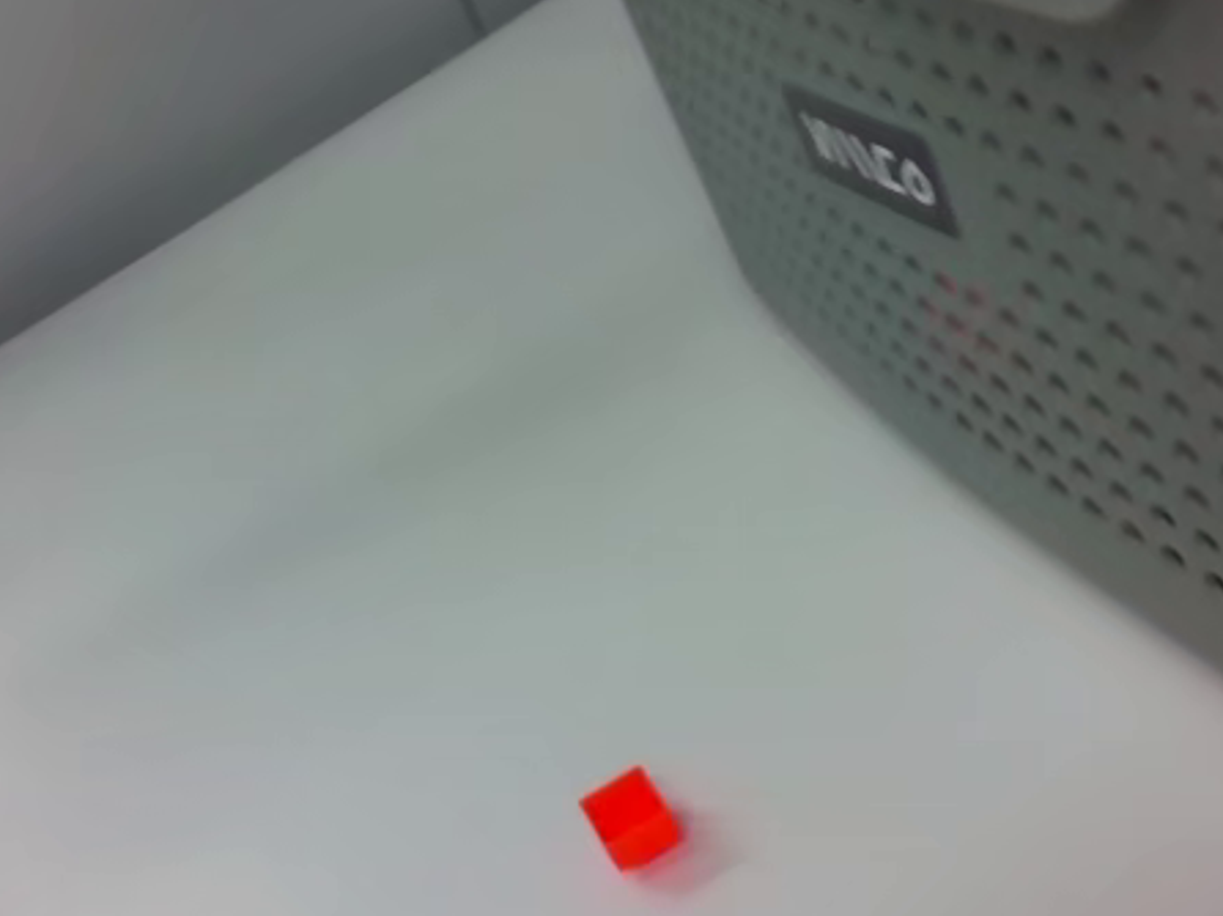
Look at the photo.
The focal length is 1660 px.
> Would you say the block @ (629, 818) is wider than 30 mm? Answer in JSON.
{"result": false}
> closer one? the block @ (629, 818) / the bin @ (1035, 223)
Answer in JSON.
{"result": "bin"}
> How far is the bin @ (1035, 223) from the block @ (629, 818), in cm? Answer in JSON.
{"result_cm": 14.4}
